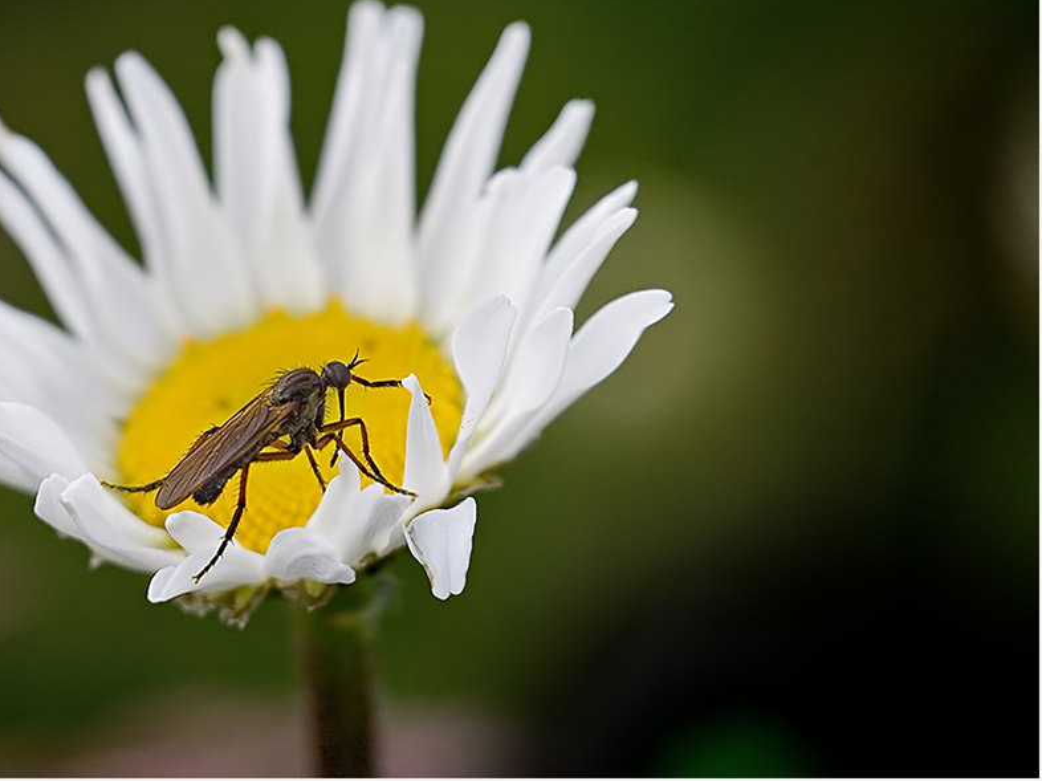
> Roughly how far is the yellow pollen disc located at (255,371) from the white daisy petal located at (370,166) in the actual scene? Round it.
1 centimeter
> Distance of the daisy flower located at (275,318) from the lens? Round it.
9 centimeters
